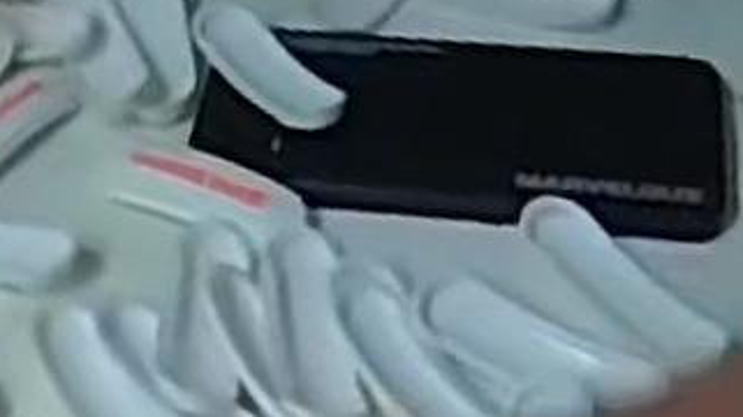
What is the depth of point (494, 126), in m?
0.552
